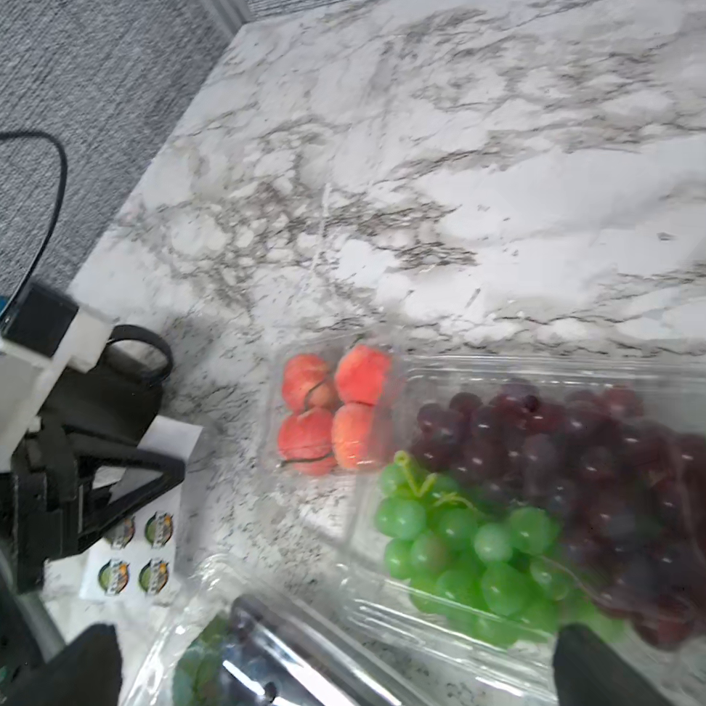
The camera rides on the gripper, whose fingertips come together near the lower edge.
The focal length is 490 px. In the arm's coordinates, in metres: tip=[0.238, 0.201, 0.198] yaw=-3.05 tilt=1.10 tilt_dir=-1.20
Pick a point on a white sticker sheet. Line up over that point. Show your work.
White sticker sheet: at (142, 553)
Going straight down, the gripper lands at: (525, 693)
Offset right in the picture ~ -0.285 m
Offset up in the picture ~ 0.092 m
Picture right, in the arm's axes = (cos(yaw), sin(yaw)) = (cos(-3.05), sin(-3.05)) = (-0.996, -0.091)
Picture up, in the arm's axes = (-sin(yaw), cos(yaw)) = (0.091, -0.996)
Move = offset right * picture right + offset up * picture up = -0.285 * (-0.996, -0.091) + 0.092 * (0.091, -0.996) = (0.292, -0.066) m
New position = tip + move = (0.238, 0.201) + (0.292, -0.066) = (0.530, 0.135) m
Distance to move = sqrt(0.292**2 + (-0.066)**2) = 0.299 m
Lined up before the move (within 0.02 m)? 0.299 >= 0.02, so no
